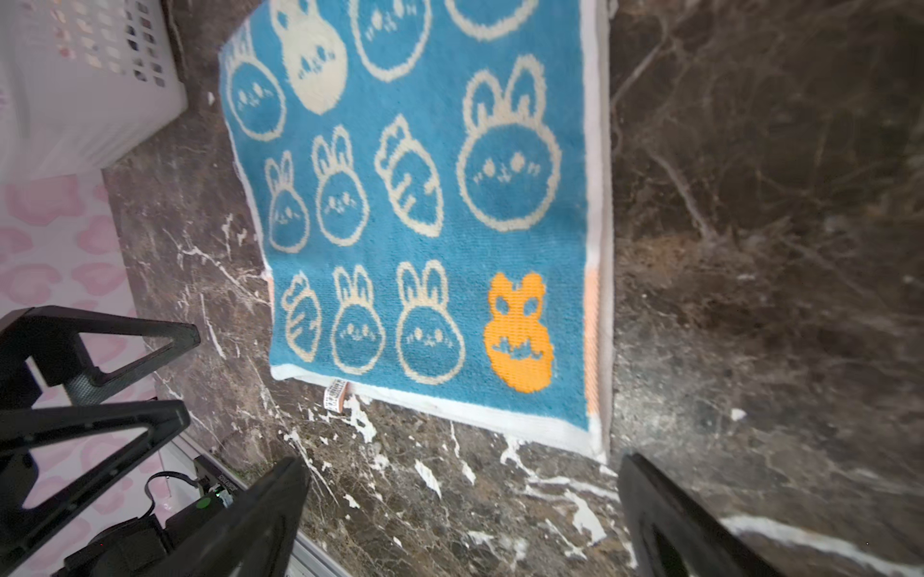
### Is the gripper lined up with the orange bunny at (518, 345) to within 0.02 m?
No.

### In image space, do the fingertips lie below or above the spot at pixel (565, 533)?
Above.

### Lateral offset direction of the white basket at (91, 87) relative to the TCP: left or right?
left

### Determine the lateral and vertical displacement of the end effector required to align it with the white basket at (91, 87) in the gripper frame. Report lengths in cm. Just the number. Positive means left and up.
(26.3, 10.5)

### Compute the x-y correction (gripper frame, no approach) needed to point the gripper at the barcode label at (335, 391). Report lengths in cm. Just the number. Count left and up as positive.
(9.2, -8.7)

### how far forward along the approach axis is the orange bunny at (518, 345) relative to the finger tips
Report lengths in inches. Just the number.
2.7

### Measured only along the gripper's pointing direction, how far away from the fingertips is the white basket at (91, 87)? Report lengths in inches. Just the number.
8.3

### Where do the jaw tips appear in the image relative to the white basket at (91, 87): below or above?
Below.

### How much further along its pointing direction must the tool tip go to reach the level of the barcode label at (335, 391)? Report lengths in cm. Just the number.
12.5

